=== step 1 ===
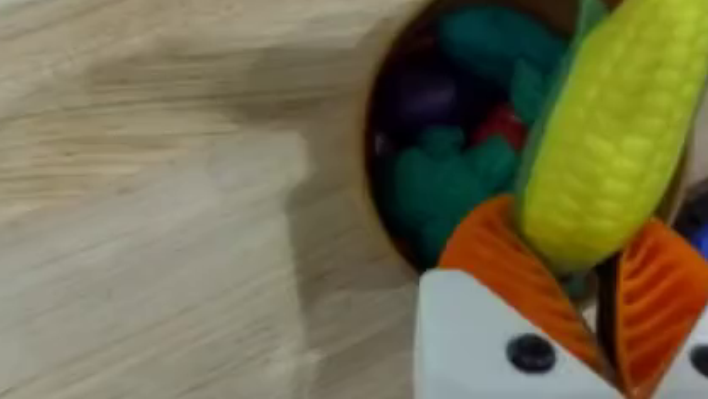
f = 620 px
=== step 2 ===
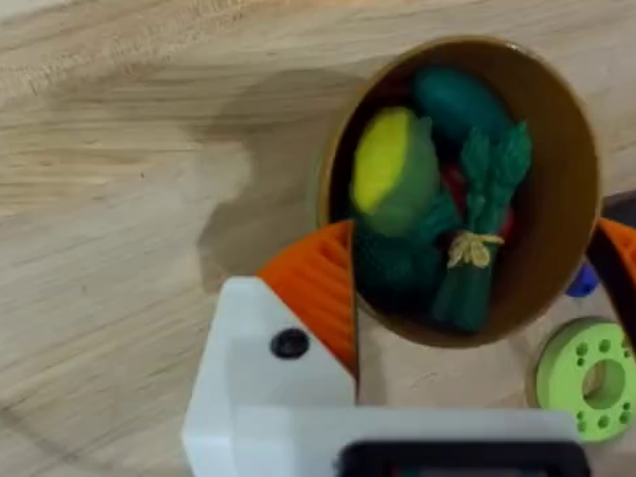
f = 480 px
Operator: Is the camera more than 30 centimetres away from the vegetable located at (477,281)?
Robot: Nope
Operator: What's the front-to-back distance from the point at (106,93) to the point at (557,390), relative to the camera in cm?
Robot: 6.4 centimetres
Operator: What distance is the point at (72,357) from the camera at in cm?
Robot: 25.4 centimetres
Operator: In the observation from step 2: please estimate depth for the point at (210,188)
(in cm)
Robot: 26.0 centimetres
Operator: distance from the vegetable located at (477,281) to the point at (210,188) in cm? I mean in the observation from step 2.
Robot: 14.4 centimetres
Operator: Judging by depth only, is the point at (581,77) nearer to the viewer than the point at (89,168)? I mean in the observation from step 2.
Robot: Nope
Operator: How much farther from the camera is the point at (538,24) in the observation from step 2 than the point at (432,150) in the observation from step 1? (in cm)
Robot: 3.9 centimetres
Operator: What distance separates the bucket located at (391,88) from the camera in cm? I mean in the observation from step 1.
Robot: 26.8 centimetres
